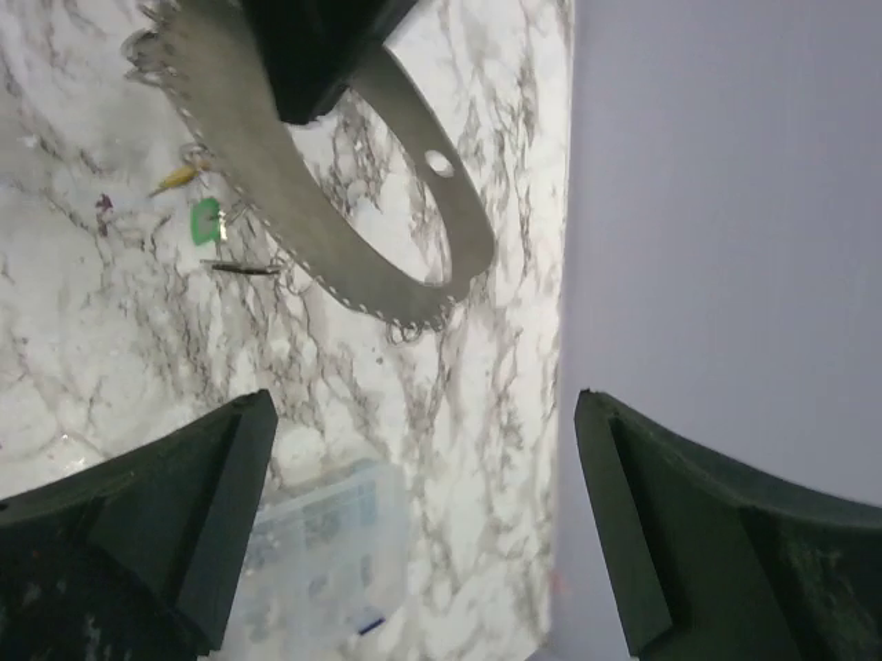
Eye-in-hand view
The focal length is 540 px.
Where would the perforated metal plate located at column 197, row 54 land, bottom or top, once the image is given a quarter-turn counterclockwise?
Answer:
bottom
Would an arrow drawn from the gripper pointing toward the green tag located at column 207, row 212 aim to the right or left?
Answer:
left
Would the perforated metal plate located at column 197, row 54 have to move leftward in the picture to reach its centre?
Answer:
no
